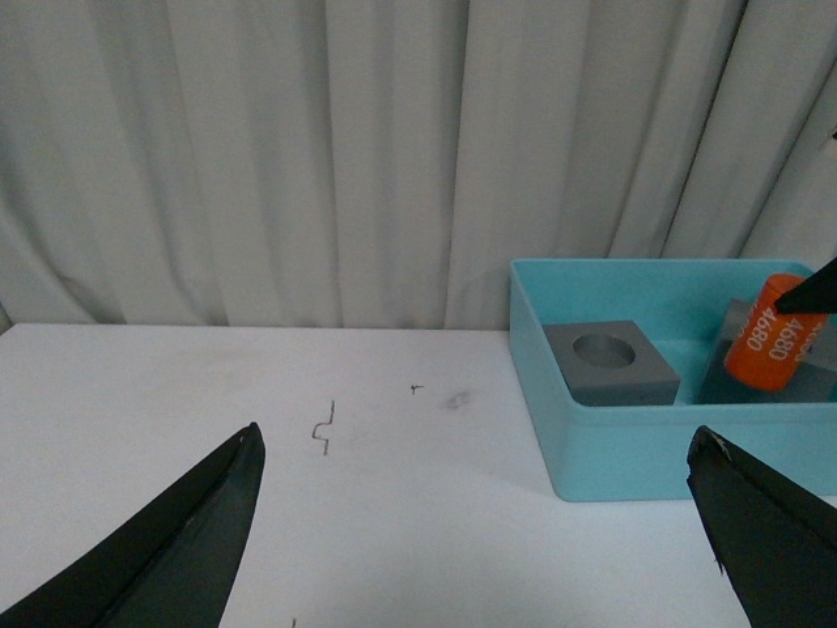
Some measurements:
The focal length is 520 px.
[INFO] the blue box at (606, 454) vert. offset from the tool axis, wrist cam (millimeters; use signs: + is down): +194
[INFO] fingers to the blue box forward along the tool axis (millimeters): 193
[INFO] fingertip advance needed to reach the orange cylinder (millimeters): 254
[INFO] required lateral move for the orange cylinder: right
[INFO] the blue box offset from gripper (L/R) (millimeters; count right as positive): +123
